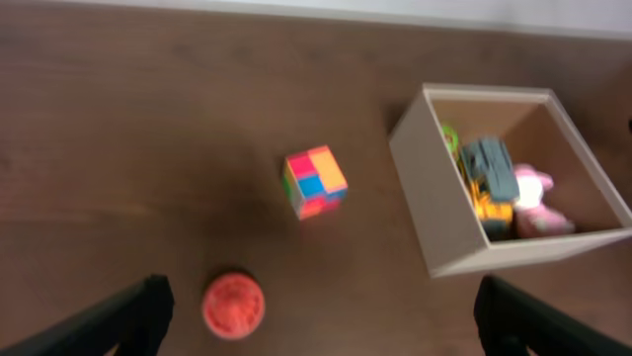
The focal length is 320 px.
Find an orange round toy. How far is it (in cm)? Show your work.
Location: (233, 305)
Opposite edges: (202, 306), (264, 306)
Size in the image = 264 - 202 = 62 px
Actual size ≈ 5.2 cm
Distance from the camera = focal length · actual size / size in the image = 320 · 5.2 / 62 = 26.8 cm
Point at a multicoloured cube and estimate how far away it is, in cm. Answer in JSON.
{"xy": [314, 182], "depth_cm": 32.5}
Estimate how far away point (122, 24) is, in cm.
44.6
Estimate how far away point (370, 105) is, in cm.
46.5
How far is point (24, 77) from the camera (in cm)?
37.5
